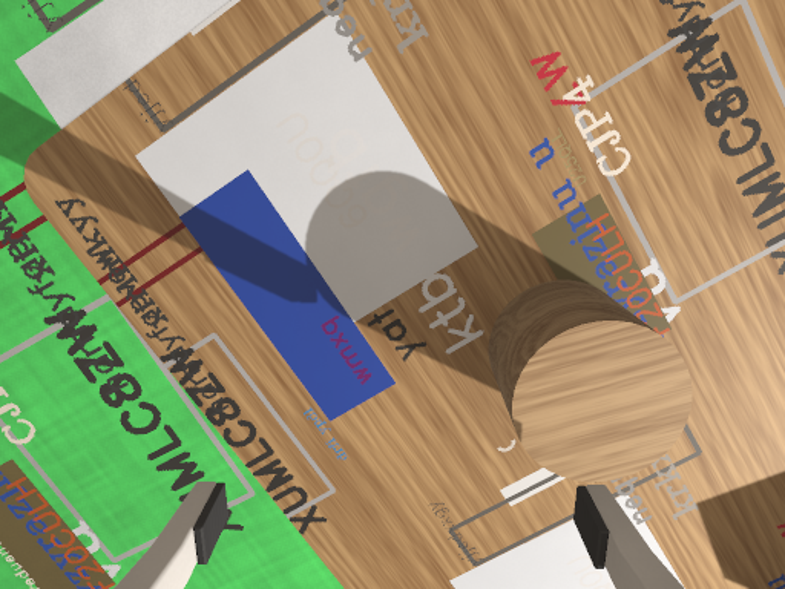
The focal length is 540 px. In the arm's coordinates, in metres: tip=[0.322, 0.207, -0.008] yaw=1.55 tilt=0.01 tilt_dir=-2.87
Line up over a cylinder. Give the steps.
Cylinder: pixel (587, 382)
Where the gripper would land: (401, 400)
Offset right in the picture ≈ 0.053 m
Offset up in the picture ≈ 0.029 m
Picture right, in the arm's axes = (cos(yaw), sin(yaw)) = (cos(1.55), sin(1.55)) = (0.021, 1.000)
Picture up, in the arm's axes = (-sin(yaw), cos(yaw)) = (-1.000, 0.021)
Move = offset right × picture right + offset up × picture up = 0.053 × (0.021, 1.000) + 0.029 × (-1.000, 0.021) = (-0.028, 0.054) m
Target = tip + move = (0.322, 0.207) + (-0.028, 0.054) = (0.294, 0.261) m
Length of the move = √((-0.028)² + 0.054²) = 0.061 m
Lined up before the move (within 0.02 m)? 0.061 ≥ 0.02, so no
